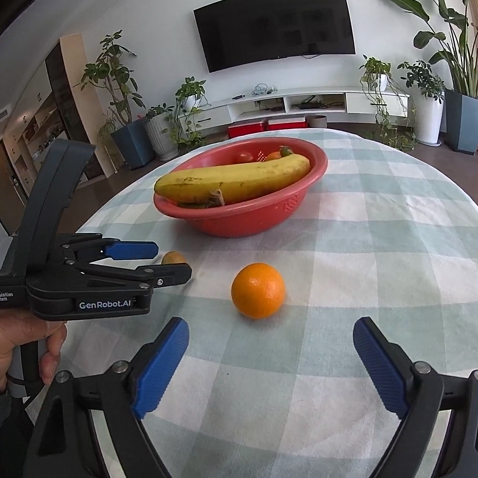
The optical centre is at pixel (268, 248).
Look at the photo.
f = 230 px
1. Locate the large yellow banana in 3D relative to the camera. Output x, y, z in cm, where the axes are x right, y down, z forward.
(-3.2, -6.8, 18.5)
